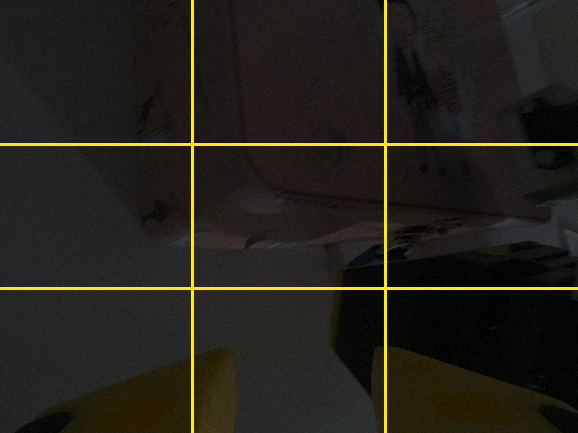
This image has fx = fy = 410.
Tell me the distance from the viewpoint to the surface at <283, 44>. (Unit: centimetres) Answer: Roughly 13.9 centimetres from the viewpoint.
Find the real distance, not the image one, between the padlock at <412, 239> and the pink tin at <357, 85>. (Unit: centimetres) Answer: Around 8.5 centimetres.
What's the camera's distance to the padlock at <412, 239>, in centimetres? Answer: Looks like 20.5 centimetres.
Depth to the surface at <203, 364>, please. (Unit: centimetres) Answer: Depth: 8.1 centimetres.
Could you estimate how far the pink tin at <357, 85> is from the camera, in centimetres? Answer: 16.1 centimetres.
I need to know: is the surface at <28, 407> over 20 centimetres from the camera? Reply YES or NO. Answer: NO.
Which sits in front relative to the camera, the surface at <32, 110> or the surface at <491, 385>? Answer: The closer one is the surface at <491, 385>.
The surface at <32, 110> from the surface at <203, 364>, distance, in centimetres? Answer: About 13.7 centimetres apart.
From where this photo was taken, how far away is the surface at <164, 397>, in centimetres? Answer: The camera is 7.0 centimetres from the surface at <164, 397>.
